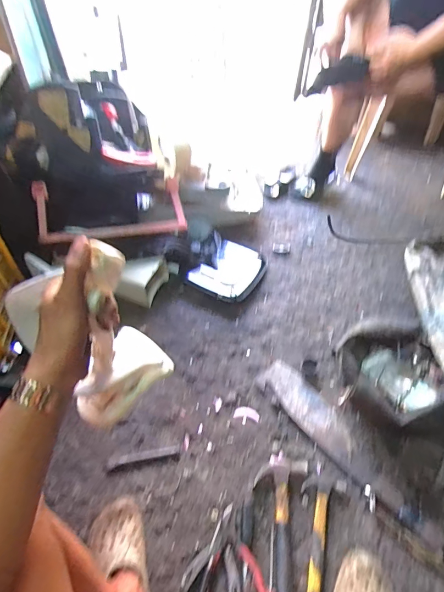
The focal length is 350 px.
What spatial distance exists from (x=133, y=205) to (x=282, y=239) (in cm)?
56.1

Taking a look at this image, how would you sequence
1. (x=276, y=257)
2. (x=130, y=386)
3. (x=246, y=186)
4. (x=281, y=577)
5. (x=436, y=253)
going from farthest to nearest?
(x=246, y=186)
(x=276, y=257)
(x=436, y=253)
(x=281, y=577)
(x=130, y=386)

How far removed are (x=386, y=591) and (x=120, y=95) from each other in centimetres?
148.3

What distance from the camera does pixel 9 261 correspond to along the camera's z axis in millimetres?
1017

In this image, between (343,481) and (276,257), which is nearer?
(343,481)

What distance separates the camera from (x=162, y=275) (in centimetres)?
115.8

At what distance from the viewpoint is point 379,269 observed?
1.242 m

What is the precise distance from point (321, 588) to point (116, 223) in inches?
42.38

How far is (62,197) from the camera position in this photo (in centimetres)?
112.7

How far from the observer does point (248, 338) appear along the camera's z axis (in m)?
1.085

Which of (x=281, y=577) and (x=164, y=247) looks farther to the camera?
(x=164, y=247)

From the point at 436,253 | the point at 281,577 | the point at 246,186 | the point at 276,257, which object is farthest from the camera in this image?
the point at 246,186

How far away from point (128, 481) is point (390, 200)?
1.417 meters

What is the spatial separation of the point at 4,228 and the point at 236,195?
0.836 meters

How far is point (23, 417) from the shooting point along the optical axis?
0.323 metres

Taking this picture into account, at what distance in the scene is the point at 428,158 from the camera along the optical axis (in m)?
1.679

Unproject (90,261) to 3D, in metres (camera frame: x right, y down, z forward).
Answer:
(-0.132, -0.035, 0.354)

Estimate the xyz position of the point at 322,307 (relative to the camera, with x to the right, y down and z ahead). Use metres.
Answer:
(0.329, 0.037, 1.147)

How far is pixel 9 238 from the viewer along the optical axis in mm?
1001

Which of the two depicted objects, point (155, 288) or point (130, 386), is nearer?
point (130, 386)

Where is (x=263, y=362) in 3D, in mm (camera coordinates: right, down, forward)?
(122, 196, 1030)

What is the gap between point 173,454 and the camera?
84.2 cm

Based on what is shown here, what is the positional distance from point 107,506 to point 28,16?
1825 millimetres
